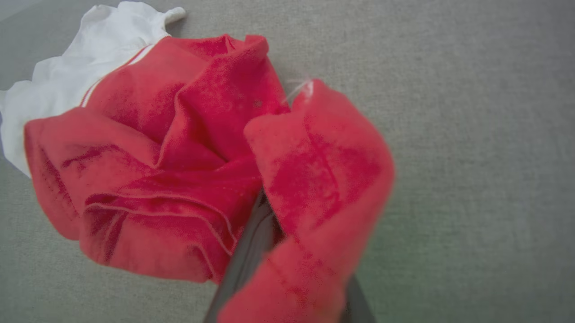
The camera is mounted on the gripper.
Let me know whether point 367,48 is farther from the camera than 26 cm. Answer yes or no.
no
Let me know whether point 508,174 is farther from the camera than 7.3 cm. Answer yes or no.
yes
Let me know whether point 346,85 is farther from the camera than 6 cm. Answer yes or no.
yes
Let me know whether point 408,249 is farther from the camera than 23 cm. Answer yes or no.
no
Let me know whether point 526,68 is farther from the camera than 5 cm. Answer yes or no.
yes
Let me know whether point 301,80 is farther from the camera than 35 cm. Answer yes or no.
no
